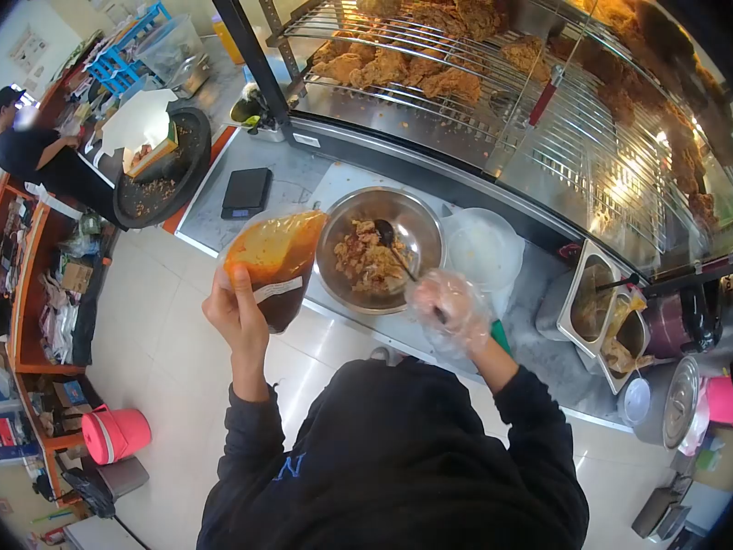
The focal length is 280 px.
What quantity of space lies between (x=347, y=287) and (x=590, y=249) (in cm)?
45.0

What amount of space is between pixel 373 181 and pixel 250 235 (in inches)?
15.68

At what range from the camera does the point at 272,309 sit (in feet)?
1.016

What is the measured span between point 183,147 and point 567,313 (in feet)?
3.031

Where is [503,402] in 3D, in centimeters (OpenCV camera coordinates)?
(20.5, 18.9, 35.4)

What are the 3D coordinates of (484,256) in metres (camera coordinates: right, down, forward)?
(0.223, -0.034, 0.503)

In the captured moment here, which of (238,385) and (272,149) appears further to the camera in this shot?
(272,149)

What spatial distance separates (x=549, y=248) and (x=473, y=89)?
14.42 inches

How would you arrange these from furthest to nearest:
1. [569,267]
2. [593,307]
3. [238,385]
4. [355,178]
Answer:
[355,178], [569,267], [593,307], [238,385]

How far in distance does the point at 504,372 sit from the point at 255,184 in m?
0.603

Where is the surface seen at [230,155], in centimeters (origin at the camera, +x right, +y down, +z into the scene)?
(-34.9, -30.9, 62.4)

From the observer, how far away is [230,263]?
22.4 cm

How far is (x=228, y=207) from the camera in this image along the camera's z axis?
0.575 metres

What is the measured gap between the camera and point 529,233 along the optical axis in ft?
1.683

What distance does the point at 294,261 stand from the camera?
0.930ft

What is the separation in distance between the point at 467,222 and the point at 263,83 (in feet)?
1.487

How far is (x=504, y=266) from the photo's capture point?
49.9 centimetres

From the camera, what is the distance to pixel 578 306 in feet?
1.255

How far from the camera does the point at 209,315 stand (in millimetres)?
235

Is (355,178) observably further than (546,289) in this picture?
Yes

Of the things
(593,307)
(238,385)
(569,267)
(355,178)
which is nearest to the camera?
(238,385)

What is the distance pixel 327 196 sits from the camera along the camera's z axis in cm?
56.7
